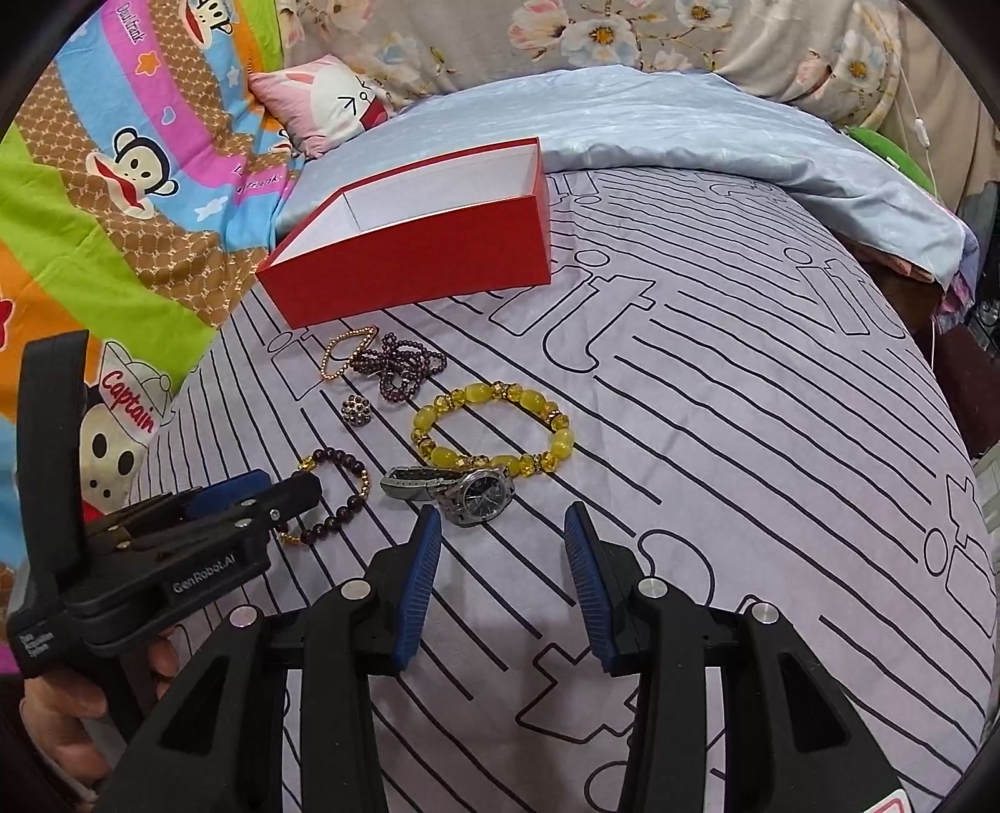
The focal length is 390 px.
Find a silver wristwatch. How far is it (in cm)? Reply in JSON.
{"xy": [470, 498], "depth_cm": 16.1}
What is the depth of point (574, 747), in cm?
10.2
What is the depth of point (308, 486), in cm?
17.4
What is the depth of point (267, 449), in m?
0.225
